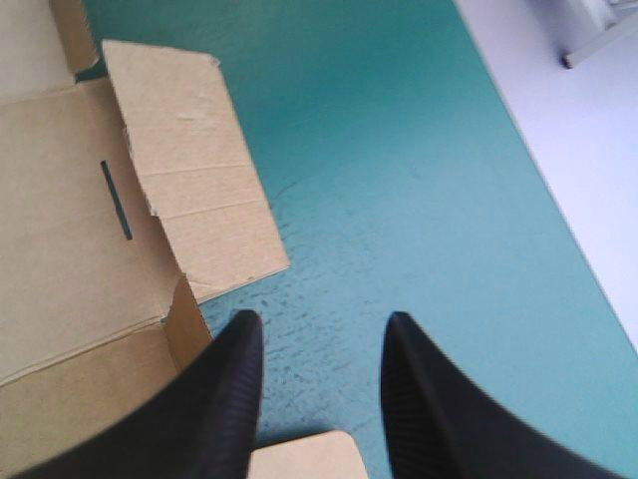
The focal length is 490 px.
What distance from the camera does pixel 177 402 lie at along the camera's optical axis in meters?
0.079

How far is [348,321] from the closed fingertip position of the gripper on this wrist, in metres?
0.284

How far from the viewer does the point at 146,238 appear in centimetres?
35.5

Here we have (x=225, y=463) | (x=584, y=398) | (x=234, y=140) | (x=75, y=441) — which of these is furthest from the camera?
(x=584, y=398)

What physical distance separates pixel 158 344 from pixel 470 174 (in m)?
0.322

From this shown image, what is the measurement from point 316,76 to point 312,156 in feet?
0.251

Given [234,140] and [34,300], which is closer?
[34,300]

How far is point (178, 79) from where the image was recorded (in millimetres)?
385

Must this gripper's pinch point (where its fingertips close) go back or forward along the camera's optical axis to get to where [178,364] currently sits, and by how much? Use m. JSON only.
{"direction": "forward", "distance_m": 0.222}

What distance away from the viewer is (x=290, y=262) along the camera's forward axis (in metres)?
0.392

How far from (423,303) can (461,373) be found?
1.143 ft

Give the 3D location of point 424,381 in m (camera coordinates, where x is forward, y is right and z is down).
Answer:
(0.087, 0.019, 0.029)

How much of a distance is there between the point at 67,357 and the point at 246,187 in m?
0.171

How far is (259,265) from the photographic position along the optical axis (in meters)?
0.381

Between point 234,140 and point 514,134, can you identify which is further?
point 514,134

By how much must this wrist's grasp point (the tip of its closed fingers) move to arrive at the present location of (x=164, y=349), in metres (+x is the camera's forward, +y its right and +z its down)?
(0.223, -0.108, 0.061)

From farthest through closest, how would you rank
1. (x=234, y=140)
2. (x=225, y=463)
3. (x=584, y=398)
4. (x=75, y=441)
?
(x=584, y=398) → (x=234, y=140) → (x=75, y=441) → (x=225, y=463)

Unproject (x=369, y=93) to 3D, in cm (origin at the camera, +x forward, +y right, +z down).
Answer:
(45.9, 4.8, -11.5)

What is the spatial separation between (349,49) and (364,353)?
0.901 ft

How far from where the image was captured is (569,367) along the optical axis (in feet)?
1.552

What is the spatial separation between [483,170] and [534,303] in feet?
0.451

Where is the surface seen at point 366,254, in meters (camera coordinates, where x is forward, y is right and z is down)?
(0.419, 0.041, 0.033)

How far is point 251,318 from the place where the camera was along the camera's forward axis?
0.368 feet

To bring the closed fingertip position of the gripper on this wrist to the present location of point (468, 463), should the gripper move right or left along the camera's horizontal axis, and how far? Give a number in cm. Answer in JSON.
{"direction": "right", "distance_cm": 1.8}

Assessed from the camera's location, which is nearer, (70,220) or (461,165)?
(70,220)

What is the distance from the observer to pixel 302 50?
442 mm

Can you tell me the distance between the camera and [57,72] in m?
0.354
